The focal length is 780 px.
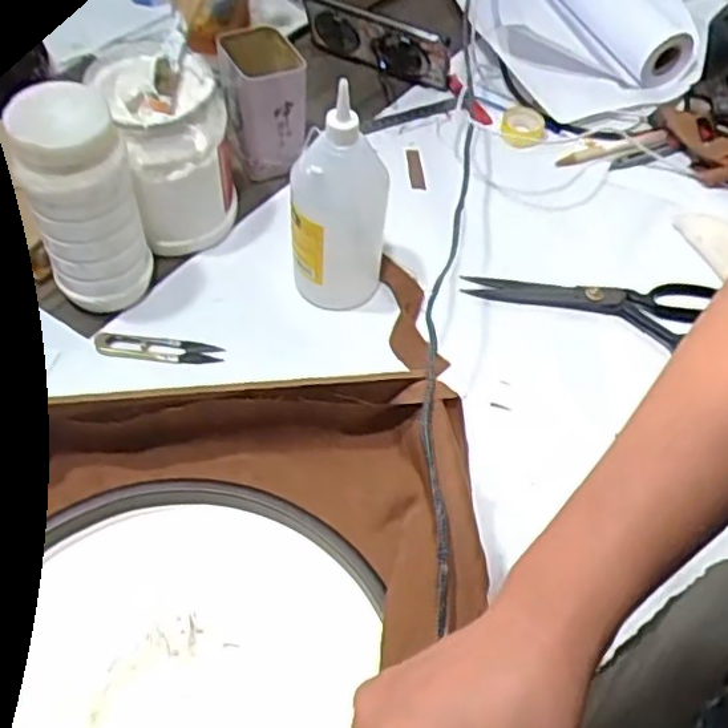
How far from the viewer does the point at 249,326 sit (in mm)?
709

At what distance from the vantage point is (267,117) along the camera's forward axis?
76.8cm

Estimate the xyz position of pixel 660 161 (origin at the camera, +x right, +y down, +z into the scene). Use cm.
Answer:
(34.5, -23.6, 90.2)

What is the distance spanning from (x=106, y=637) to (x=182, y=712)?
0.062 meters

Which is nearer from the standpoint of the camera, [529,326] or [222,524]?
[222,524]

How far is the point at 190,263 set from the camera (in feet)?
2.442

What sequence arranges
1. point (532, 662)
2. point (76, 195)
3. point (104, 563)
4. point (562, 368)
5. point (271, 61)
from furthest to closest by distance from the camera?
point (271, 61)
point (562, 368)
point (76, 195)
point (104, 563)
point (532, 662)

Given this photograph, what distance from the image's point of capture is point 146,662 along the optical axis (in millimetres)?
452

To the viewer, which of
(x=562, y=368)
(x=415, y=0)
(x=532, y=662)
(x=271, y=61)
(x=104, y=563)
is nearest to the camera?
(x=532, y=662)

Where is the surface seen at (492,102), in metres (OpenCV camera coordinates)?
(0.158, -0.322, 0.957)

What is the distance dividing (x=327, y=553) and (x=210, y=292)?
1.076ft

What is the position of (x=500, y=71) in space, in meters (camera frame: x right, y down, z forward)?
(0.178, -0.383, 1.013)

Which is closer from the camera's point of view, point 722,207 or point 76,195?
point 76,195

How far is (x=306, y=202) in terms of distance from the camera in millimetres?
617

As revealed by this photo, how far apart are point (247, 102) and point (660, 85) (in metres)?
0.572

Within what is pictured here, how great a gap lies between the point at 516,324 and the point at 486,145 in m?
0.274

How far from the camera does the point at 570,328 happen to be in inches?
28.24

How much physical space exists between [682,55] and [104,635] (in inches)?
38.26

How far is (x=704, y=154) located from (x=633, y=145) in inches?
3.18

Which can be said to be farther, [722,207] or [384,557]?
[722,207]

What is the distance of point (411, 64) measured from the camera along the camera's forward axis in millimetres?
956

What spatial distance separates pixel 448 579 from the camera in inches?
16.03

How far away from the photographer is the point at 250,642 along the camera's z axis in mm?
465
